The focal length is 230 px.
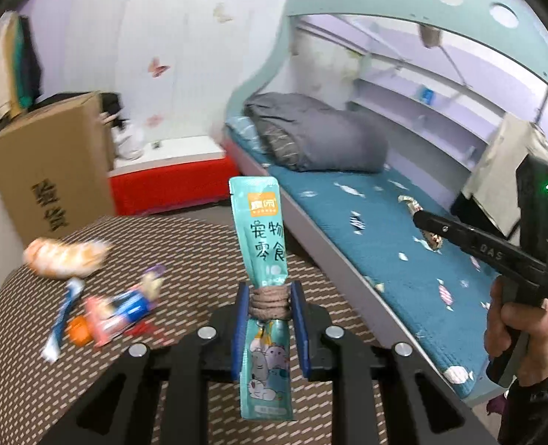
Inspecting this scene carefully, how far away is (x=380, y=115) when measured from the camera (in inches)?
65.60

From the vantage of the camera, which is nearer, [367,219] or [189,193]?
[367,219]

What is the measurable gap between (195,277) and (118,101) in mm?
1238

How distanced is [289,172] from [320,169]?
7.76 inches

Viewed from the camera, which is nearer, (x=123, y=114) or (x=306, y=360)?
(x=306, y=360)

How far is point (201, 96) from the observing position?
1.27 metres

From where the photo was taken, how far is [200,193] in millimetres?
1331

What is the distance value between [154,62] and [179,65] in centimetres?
15.7

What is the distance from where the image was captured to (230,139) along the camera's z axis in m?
1.46

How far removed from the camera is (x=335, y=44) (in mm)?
1390

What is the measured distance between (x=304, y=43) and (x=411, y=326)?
1826 mm

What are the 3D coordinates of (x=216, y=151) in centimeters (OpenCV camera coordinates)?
(-33.8, -42.5, 127.8)

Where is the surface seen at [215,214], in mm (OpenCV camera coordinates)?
(-378, -51, 1443)

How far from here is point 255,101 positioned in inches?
53.70

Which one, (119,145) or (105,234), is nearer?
(105,234)

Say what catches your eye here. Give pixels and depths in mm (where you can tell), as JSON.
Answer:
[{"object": "cardboard box", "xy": [49, 168]}, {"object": "orange cap", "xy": [79, 330]}, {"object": "teal snack pouch", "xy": [261, 236], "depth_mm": 123}, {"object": "blue-white tube", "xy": [62, 310]}, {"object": "round dotted table", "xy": [192, 243], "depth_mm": 306}, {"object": "red-blue wrapper", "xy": [125, 310], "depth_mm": 186}]

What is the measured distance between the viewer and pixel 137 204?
3.671 ft

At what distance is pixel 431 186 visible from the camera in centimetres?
144.0
